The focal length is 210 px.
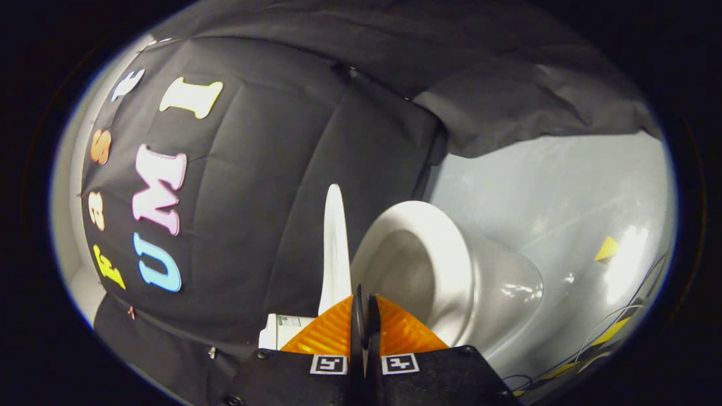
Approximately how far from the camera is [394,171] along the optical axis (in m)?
0.744

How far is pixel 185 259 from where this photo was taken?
64.0 centimetres

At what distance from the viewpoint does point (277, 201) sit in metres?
0.668

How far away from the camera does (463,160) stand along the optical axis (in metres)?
0.707

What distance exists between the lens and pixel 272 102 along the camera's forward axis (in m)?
0.580

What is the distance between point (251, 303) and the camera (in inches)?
29.75

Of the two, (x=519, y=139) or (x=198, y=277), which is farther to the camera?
(x=198, y=277)

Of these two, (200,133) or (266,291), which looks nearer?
(200,133)

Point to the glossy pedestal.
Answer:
(505, 291)

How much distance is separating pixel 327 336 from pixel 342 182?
0.639 meters

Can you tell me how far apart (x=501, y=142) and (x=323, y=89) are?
1.983 ft

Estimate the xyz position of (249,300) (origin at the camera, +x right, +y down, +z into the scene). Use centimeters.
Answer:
(-49.3, 47.6, 74.9)

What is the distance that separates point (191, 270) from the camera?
65.8 cm

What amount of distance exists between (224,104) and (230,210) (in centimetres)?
41.7

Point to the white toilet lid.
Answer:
(334,245)

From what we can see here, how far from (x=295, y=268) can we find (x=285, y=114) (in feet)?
2.052

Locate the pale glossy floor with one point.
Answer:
(563,186)

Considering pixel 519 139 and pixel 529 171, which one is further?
pixel 519 139

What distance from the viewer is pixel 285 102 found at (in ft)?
1.938

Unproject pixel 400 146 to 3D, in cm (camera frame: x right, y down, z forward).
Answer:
(14.0, -23.3, 72.7)
